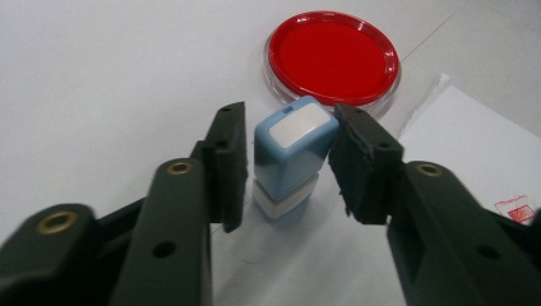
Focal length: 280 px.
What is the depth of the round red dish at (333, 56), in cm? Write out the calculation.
Real size: about 7.5 cm
Opposite edges: (268, 58), (397, 58)
Apparent size = 397 - 268 = 129 px
Distance from the camera = focal length * real size / apparent size = 280 * 7.5 / 129 = 16.3 cm
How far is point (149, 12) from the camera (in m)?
0.19
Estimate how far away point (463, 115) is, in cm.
16.0
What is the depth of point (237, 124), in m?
0.09
